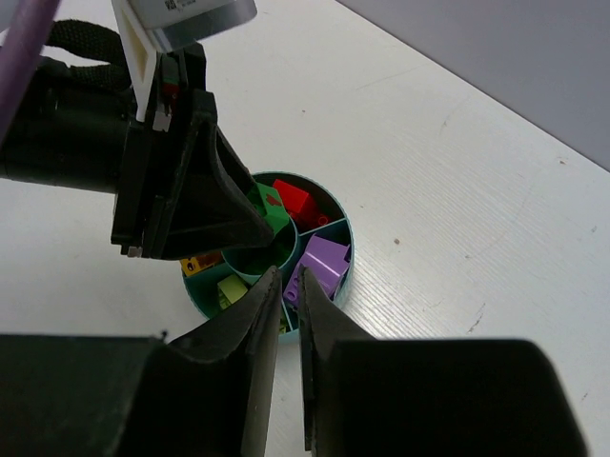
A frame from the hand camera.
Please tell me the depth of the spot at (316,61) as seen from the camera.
50.6 cm
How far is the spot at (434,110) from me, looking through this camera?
45.4 cm
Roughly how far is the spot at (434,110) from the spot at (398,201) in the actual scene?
13.1 cm
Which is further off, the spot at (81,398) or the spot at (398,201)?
The spot at (398,201)
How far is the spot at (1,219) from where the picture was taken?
48.0 cm
